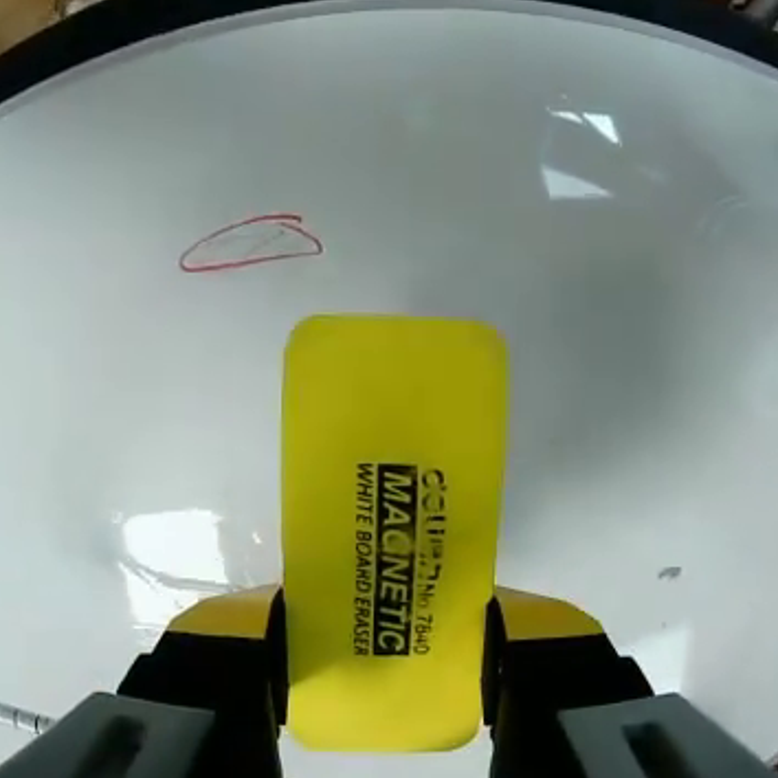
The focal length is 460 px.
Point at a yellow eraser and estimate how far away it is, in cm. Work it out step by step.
Pixel: (390, 398)
Edge pixels: (282, 534), (495, 534)
Size in the image = 495 - 282 = 213 px
True size ≈ 4.4 cm
Depth = focal length · true size / size in the image = 460 · 4.4 / 213 = 9.5 cm
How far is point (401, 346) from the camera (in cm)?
9.4
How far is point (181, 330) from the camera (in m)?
0.183
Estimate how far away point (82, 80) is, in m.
0.186
